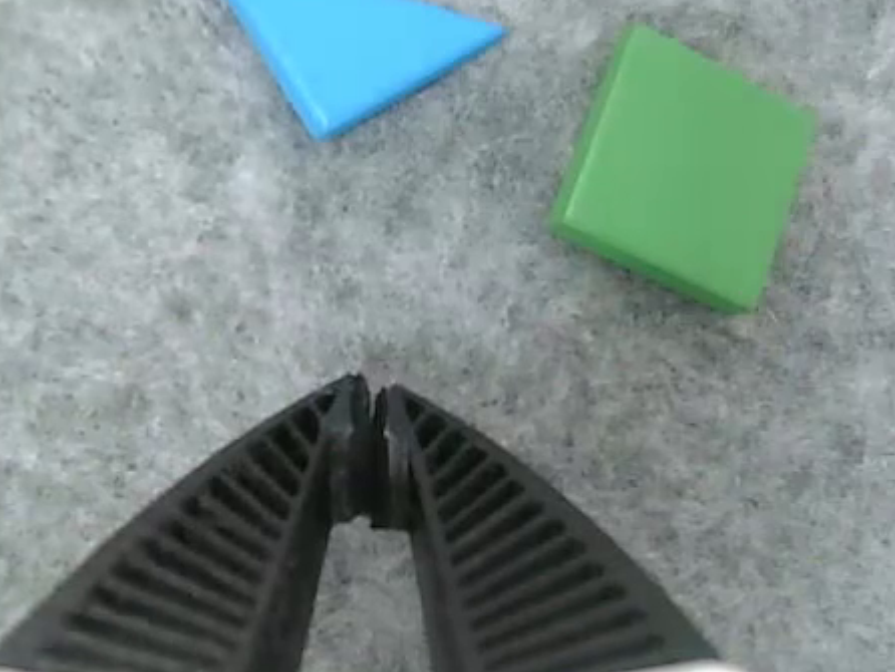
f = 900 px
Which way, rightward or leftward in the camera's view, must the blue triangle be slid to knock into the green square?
Rightward

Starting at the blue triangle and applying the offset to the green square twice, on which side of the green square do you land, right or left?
Right

